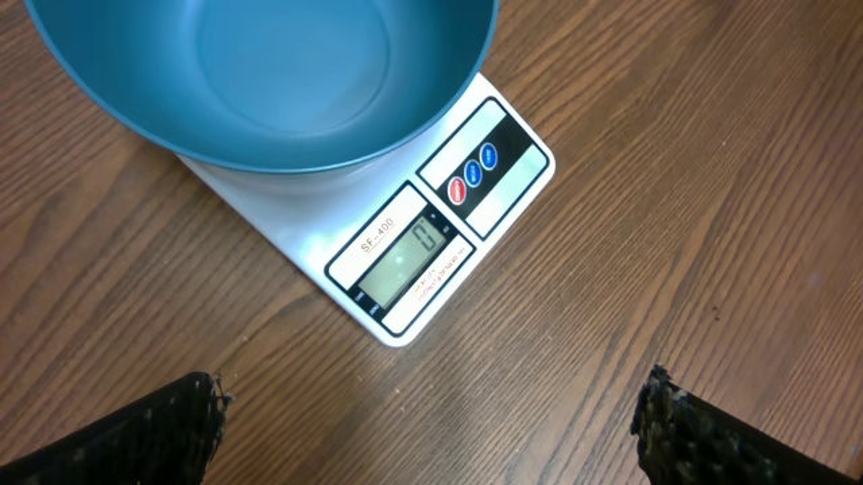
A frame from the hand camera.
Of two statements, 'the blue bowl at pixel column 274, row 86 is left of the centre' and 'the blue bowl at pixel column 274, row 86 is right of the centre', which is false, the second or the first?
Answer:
The second
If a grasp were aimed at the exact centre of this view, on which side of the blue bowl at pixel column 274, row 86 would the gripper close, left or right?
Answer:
Right
